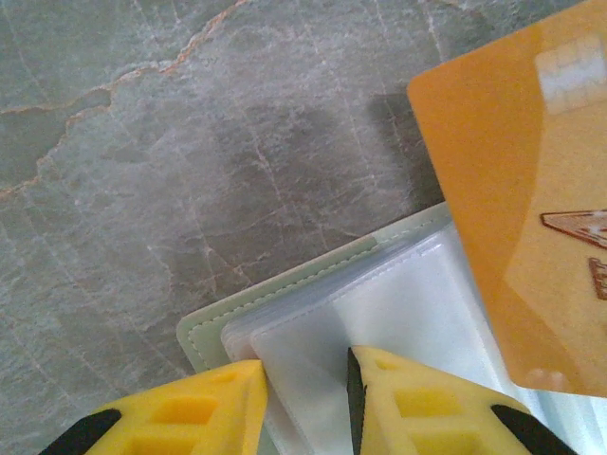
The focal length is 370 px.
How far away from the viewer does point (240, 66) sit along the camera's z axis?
0.290 feet

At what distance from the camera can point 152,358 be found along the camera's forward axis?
0.334ft

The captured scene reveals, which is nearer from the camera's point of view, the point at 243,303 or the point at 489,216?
the point at 489,216

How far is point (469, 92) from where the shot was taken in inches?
2.81

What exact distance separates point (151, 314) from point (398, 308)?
6.5cm

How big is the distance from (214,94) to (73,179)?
0.041 metres

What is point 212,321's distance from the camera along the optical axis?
10.1 cm

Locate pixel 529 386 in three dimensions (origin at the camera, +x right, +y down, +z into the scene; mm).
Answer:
(56, 38, 90)

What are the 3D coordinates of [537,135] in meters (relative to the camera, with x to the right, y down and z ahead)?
(0.044, -0.017, 0.067)

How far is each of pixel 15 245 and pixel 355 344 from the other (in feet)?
0.293

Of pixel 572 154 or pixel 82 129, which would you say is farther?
pixel 82 129

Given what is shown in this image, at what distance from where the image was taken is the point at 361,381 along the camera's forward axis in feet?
0.240

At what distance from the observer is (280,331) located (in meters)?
0.092

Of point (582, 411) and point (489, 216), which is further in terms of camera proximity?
point (582, 411)

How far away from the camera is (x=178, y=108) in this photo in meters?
0.089

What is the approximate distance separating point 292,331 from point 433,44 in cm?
7.8

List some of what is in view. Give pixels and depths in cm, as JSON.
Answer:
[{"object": "gold-orange card", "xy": [531, 209], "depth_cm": 7.3}]

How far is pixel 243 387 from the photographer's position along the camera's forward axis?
7.3cm
